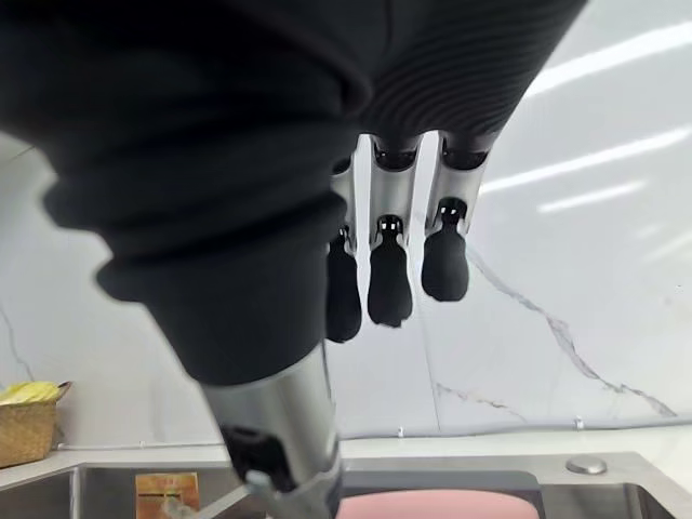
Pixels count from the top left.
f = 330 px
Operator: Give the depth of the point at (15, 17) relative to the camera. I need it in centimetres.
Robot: 3.7 cm, roughly.
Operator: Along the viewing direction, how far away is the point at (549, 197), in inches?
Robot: About 14.6 in.
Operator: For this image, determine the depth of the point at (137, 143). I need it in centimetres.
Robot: Maybe 4.4 cm.
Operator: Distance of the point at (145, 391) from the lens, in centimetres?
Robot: Looks like 55.9 cm.
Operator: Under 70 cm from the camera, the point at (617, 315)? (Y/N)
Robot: Y
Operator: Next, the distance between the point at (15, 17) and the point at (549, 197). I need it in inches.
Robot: 17.2 in
